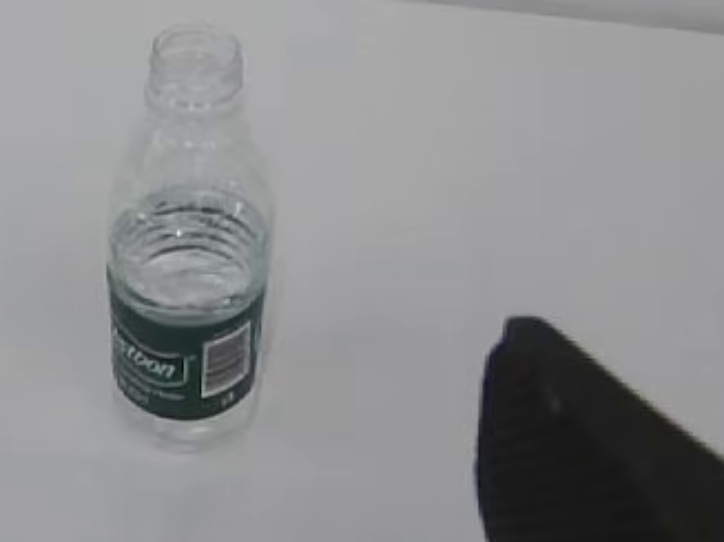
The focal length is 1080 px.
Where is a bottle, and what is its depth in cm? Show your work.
Location: (193, 202)
Opposite edges: (108, 230), (270, 243)
Apparent span = √((270 - 108)² + (243 - 230)²) = 163 px
True span ≈ 5.6 cm
Distance from the camera = focal length · true span / apparent span = 1080 · 5.6 / 163 = 37.1 cm
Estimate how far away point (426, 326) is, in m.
0.480
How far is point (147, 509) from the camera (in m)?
0.406
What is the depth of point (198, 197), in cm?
36.1
